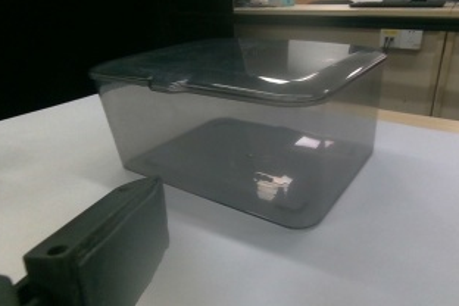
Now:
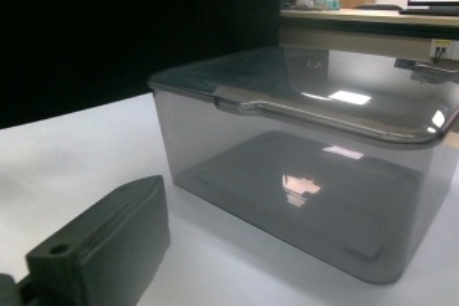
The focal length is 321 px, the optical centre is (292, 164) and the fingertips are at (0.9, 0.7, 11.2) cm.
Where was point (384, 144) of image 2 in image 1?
[287, 105]
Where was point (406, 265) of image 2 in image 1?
[327, 212]
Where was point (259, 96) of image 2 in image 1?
[186, 76]
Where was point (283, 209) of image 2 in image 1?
[226, 181]
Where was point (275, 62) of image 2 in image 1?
[210, 50]
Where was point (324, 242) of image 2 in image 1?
[259, 202]
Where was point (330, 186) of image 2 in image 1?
[267, 157]
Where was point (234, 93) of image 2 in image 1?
[165, 76]
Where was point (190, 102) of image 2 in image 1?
[129, 88]
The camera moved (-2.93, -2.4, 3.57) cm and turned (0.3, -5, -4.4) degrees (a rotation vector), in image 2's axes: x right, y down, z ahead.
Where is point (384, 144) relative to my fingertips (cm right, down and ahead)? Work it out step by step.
Same point in image 1: (287, 105)
Lens distortion: small
With the camera's turn undone = (287, 105) rotated by (-0.3, 5, 4.4) degrees = (320, 107)
Shift in x = 320 − 384 = -64 px
Pixels from centre = 320 − 292 = 28 px
Depth = (focal length × move right − pixels from centre × move ahead) / shift = (321 × (-2.93) − 28 × 3.57) / (-64) = (-940.53 − 99.96) / (-64) = -1040.49 / (-64) = 16.3 cm
Right of the camera = (x − centre x) × depth / focal length = (384 − 292) × 16.3 / 321 = 4.7 cm
Down from the camera = (y − centre y) × depth / focal length = (144 − 164) × 16.3 / 321 = -1.0 cm
From the fingertips = (right, down, depth) − fingertips = (4.7, -1.0, 16.3) − (0.9, 0.7, 11.2) = (3.8, -1.7, 5.1) cm
Would the fingertips close on that exact spot? no
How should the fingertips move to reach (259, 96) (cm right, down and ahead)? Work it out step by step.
Same point in image 1: (186, 76)
Lens distortion: small
With the camera's turn undone = (186, 76) rotated by (-0.3, 5, 4.4) degrees = (223, 73)
Shift in x = 223 − 259 = -36 px
Pixels from centre = 223 − 292 = -69 px
Depth = (focal length × move right − pixels from centre × move ahead) / shift = (321 × (-2.93) − (-69) × 3.57) / (-36) = (-940.53 − (-246.33)) / (-36) = -694.2 / (-36) = 19.3 cm
Right of the camera = (x − centre x) × depth / focal length = (259 − 292) × 19.3 / 321 = -2.0 cm
Down from the camera = (y − centre y) × depth / focal length = (96 − 164) × 19.3 / 321 = -4.1 cm
From the fingertips = (right, down, depth) − fingertips = (-2.0, -4.1, 19.3) − (0.9, 0.7, 11.2) = (-2.9, -4.8, 8.1) cm
Would the fingertips close on that exact spot? no
